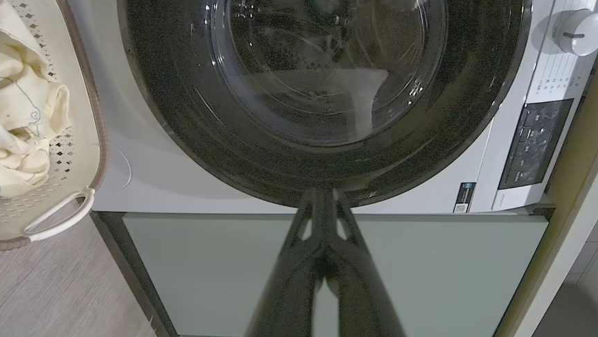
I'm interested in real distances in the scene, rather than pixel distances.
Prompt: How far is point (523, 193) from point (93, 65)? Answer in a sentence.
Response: A string stretched from point (523, 193) to point (93, 65) would measure 67.8 cm.

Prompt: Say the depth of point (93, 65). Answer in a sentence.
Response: The z-distance from the camera to point (93, 65) is 46.8 cm.

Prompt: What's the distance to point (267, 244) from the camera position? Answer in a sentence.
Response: Point (267, 244) is at a depth of 63.0 cm.

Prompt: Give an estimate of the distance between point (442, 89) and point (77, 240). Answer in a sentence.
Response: A string stretched from point (442, 89) to point (77, 240) would measure 68.1 cm.

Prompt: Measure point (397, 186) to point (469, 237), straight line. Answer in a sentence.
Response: Point (397, 186) and point (469, 237) sit about 20.6 cm from each other.

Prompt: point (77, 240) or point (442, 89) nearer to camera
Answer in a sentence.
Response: Checking point (77, 240) against point (442, 89), the one with less depth is point (442, 89).

